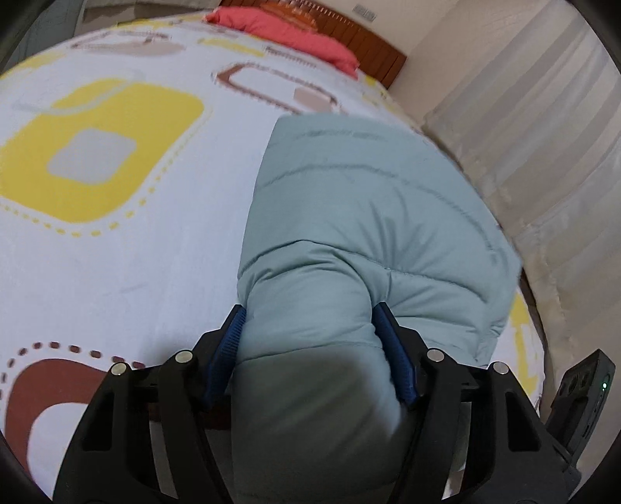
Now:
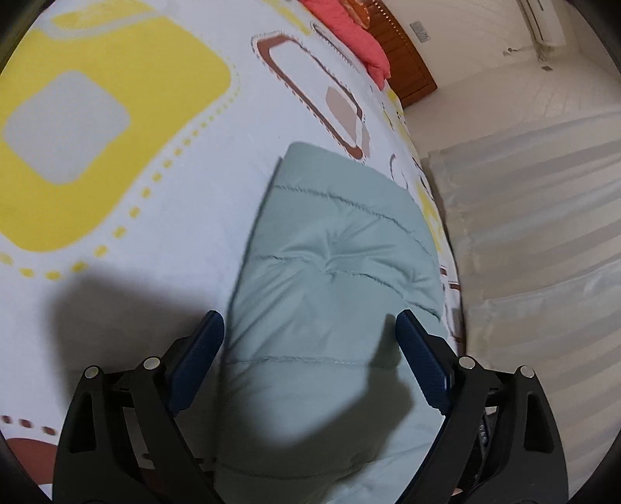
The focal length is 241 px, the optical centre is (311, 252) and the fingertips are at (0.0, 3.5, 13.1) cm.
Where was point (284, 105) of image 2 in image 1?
[255, 111]
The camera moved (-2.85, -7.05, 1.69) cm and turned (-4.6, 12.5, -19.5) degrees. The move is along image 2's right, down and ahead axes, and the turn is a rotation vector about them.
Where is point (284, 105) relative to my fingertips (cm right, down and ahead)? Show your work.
Same point in image 1: (255, 111)
Lens distortion: too large to triangulate
Depth by eye ~ 20.6 cm
Right of the camera ~ -2.7 cm
Down from the camera ~ -14.6 cm
Offset = (right, down, depth) - fingertips = (-2.7, -14.6, 20.6) - (0.0, 3.5, 13.1) = (-2.7, -18.1, 7.5) cm
Would closing now pinch that exact spot? no
